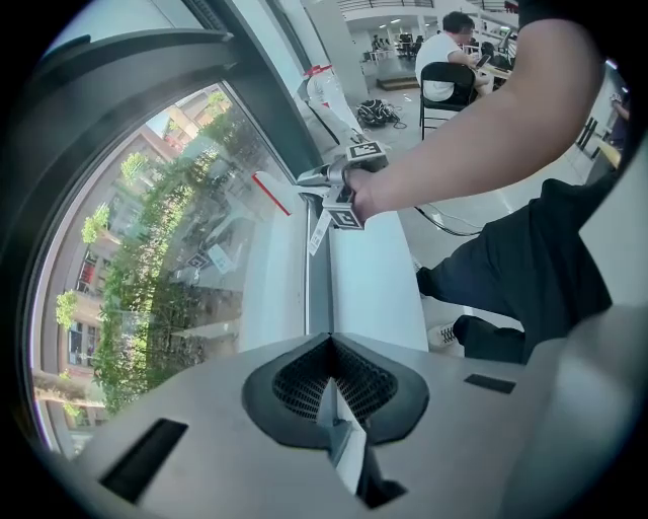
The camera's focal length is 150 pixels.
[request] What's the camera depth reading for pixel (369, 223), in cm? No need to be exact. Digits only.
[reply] 60
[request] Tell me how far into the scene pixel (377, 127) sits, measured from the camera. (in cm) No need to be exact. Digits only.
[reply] 151
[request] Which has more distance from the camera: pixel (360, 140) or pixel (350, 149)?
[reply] pixel (360, 140)
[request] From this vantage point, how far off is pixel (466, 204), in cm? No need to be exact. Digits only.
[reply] 85
